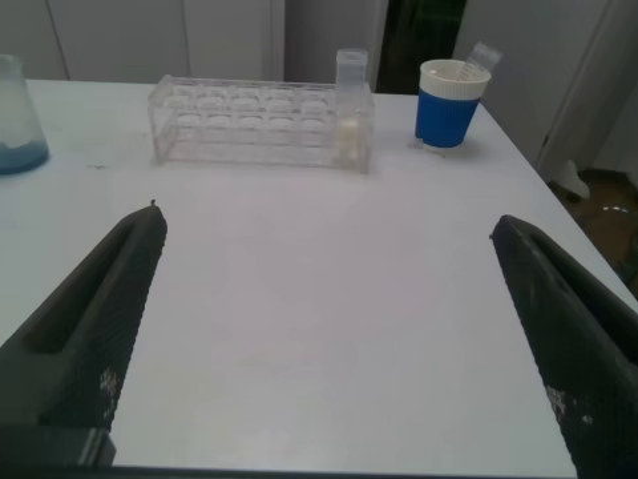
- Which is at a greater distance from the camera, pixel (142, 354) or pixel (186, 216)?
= pixel (186, 216)
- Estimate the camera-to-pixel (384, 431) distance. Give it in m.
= 0.256
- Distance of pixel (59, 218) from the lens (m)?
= 0.387
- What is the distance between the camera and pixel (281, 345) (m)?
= 0.297
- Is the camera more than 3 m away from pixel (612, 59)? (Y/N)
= N
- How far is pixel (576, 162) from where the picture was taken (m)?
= 1.787
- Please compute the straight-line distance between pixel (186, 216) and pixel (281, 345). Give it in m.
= 0.173
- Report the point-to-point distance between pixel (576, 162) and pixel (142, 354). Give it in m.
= 1.932
